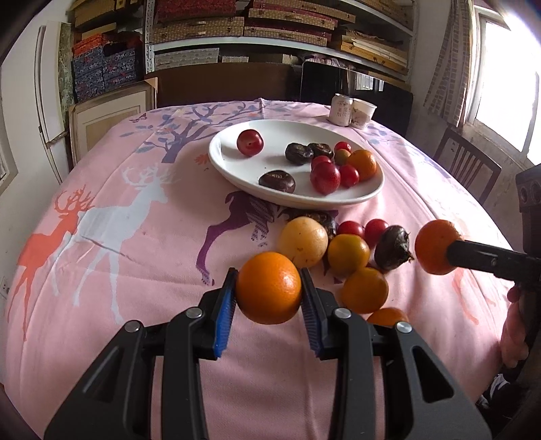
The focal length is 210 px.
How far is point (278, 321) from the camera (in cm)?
9.7
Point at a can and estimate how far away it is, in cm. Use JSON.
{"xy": [341, 109], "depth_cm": 49.5}
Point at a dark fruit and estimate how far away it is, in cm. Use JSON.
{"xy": [392, 244], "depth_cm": 16.5}
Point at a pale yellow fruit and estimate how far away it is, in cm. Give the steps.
Pixel: (304, 241)
Endpoints: (285, 226), (322, 257)
Apparent size = sqrt((322 - 285)^2 + (257 - 226)^2) = 48 px
True size ≈ 4.0 cm
Distance = focal length * true size / apparent size = 210 * 4.0 / 48 = 17.5 cm
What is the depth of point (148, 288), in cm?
14.9
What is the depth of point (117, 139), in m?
0.364
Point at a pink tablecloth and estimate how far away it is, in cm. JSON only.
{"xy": [142, 237], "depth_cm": 18.7}
